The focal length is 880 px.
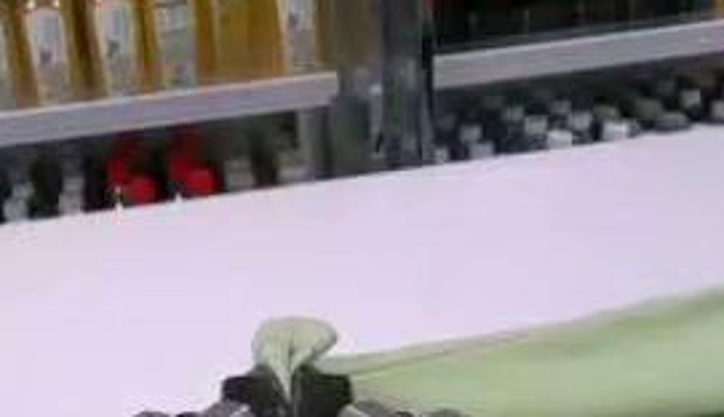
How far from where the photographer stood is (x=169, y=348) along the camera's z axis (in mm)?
373

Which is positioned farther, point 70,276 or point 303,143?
point 303,143

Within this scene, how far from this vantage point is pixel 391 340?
38.2cm

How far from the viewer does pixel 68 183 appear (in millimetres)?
1144

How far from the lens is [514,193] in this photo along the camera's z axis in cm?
52.1

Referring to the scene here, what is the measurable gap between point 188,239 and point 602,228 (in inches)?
8.54

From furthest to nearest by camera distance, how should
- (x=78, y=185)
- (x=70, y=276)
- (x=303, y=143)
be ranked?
(x=303, y=143) → (x=78, y=185) → (x=70, y=276)

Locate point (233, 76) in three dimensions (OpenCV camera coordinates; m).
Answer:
(-0.157, -0.159, 1.051)

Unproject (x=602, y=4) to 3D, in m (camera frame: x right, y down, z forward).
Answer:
(0.299, -0.261, 1.167)

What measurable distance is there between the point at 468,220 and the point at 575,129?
0.81 m

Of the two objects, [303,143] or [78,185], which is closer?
[78,185]

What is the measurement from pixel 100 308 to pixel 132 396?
0.07m

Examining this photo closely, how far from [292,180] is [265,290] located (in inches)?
29.31

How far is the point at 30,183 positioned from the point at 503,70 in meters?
0.64

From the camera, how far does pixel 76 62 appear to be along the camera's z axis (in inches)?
38.79

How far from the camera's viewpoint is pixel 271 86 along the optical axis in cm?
103.5

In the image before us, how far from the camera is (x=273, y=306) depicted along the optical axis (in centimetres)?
40.6

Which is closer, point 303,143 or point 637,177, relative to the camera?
point 637,177

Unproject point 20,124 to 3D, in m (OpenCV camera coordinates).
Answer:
(-0.392, -0.096, 0.961)

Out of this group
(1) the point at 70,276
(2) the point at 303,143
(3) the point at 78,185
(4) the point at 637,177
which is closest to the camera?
(1) the point at 70,276

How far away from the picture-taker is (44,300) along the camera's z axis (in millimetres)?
410

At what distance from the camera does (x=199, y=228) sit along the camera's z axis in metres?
0.48

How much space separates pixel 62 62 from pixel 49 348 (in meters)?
0.67
